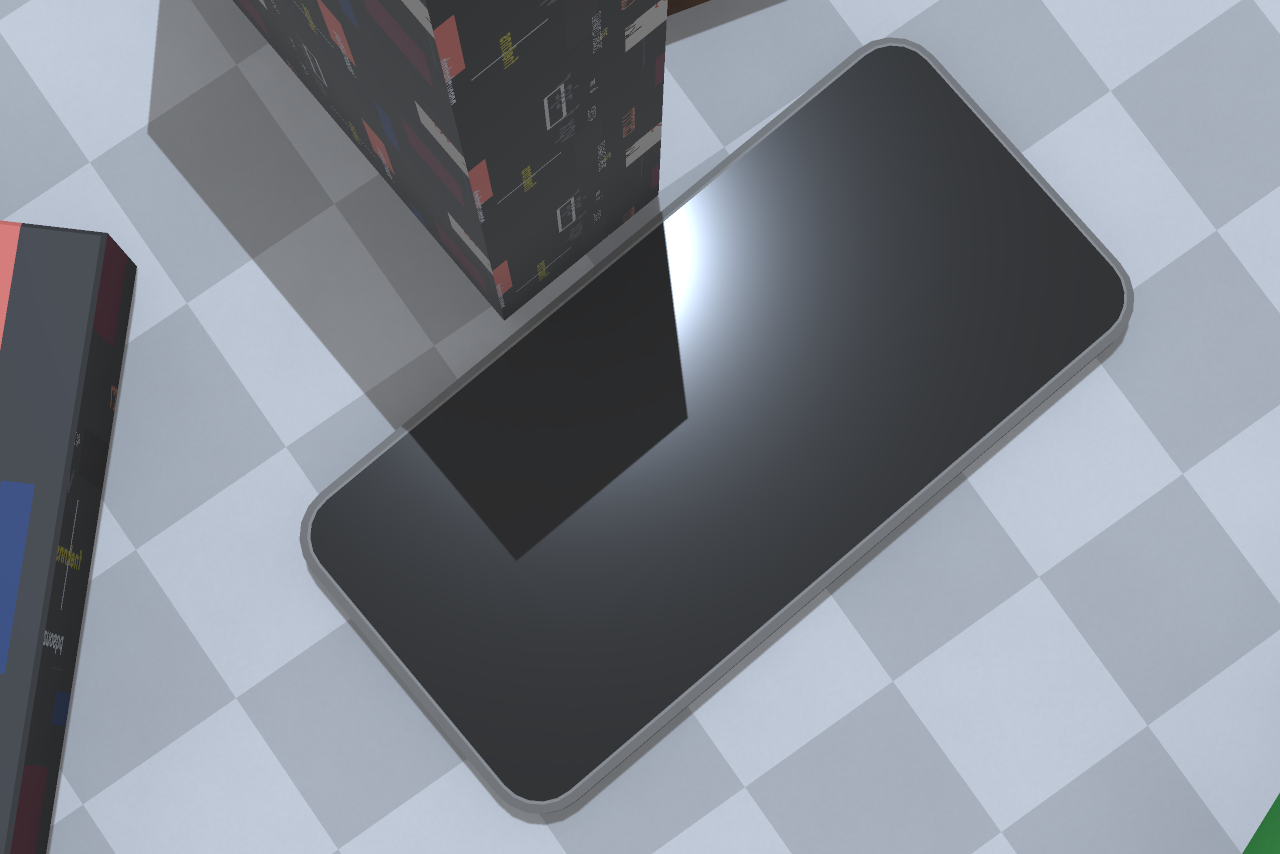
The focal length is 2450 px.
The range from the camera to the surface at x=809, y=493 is 16 inches.
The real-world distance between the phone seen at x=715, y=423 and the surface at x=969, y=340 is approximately 2 inches.
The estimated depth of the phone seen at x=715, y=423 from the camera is 17 inches.
